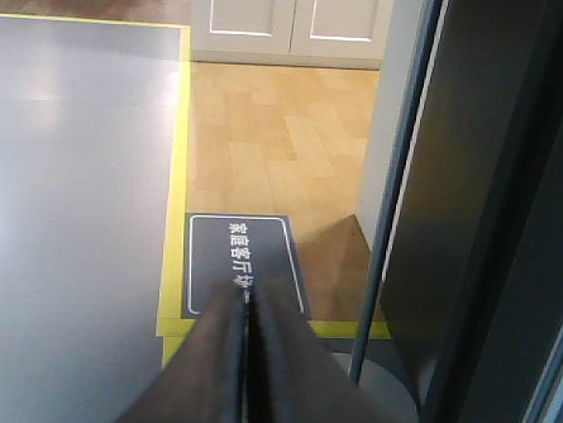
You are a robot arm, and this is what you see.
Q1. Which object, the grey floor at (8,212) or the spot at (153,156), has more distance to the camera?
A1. That would be the spot at (153,156).

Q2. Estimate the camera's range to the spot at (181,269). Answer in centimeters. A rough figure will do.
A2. Roughly 162 cm.

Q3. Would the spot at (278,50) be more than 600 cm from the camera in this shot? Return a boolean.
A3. False

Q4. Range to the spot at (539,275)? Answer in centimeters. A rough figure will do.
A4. It's roughly 36 cm from the lens.

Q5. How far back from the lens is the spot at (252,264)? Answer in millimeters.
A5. Approximately 1669 mm.

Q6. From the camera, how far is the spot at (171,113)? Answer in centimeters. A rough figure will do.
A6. It's about 245 cm away.

